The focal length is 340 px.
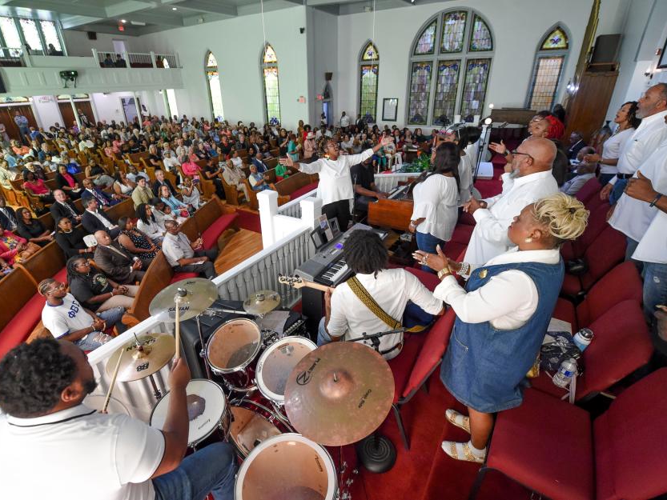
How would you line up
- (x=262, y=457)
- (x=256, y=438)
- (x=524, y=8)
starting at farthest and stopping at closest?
(x=524, y=8)
(x=256, y=438)
(x=262, y=457)

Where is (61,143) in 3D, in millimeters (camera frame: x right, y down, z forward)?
(-9207, -3596, 10846)

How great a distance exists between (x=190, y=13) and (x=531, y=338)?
18075mm

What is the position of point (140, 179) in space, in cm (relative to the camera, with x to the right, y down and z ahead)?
(-341, -124, 574)

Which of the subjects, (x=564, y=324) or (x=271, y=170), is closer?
(x=564, y=324)

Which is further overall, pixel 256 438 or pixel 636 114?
pixel 636 114

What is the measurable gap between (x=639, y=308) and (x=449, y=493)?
1450mm

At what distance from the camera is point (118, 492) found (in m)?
1.08

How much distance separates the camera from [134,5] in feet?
37.9

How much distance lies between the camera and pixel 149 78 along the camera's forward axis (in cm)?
1522

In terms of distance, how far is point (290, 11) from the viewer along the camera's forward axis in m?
12.3

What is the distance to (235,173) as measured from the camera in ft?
23.0

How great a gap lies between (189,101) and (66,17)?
18.8 feet

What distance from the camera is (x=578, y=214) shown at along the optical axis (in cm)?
141

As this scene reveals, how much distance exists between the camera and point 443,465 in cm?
206

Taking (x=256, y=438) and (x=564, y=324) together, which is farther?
(x=564, y=324)

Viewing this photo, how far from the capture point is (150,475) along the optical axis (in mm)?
1107

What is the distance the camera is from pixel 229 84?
15.3m

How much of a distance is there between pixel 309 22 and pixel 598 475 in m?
14.4

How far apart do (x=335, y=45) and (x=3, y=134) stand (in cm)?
1443

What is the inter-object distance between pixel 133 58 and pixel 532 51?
56.0 ft

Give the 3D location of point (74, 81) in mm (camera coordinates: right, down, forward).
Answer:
(-10133, -6587, 12553)

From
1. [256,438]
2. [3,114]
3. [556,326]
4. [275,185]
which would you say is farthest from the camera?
[3,114]
